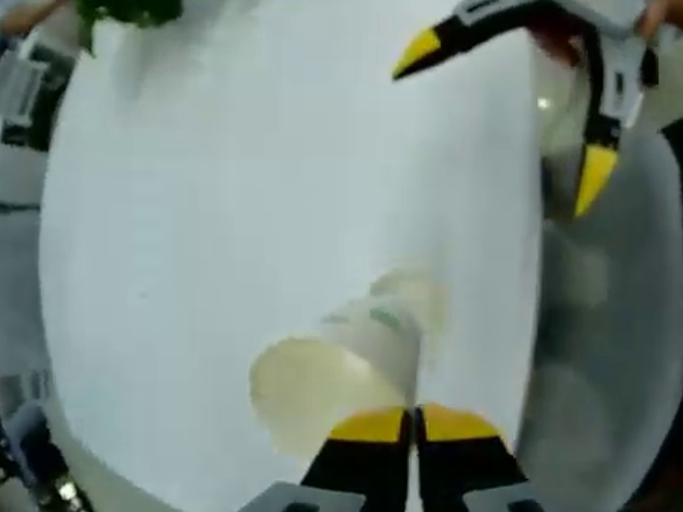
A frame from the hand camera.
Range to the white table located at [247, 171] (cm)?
about 42.0 centimeters

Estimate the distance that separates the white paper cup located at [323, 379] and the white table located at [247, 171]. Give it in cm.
about 37.3 centimeters

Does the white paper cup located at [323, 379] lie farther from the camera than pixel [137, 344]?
nope

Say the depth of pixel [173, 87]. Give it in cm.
about 46.8 centimeters

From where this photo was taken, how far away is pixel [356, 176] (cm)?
about 38.0 centimeters

